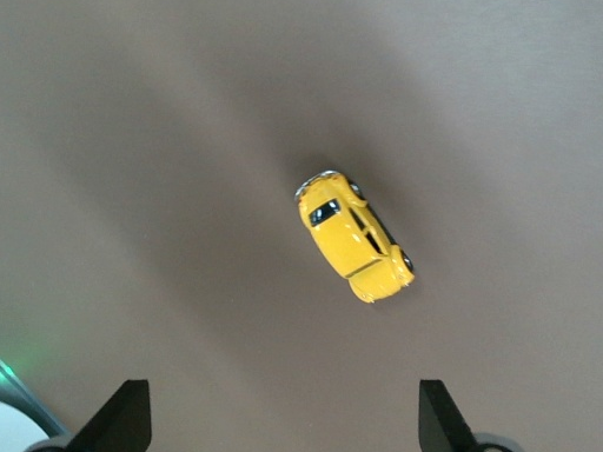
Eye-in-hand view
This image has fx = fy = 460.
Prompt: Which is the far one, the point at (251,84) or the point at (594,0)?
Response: The point at (251,84).

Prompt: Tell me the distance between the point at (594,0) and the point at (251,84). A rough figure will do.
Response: 224 mm.

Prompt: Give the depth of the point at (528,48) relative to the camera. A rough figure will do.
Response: 280 mm.

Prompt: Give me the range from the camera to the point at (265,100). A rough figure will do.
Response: 333 mm.

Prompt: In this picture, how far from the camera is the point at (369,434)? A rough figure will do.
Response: 423 mm.

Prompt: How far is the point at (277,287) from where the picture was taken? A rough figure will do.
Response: 390 mm.

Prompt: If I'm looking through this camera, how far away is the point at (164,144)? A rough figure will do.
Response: 366 mm.

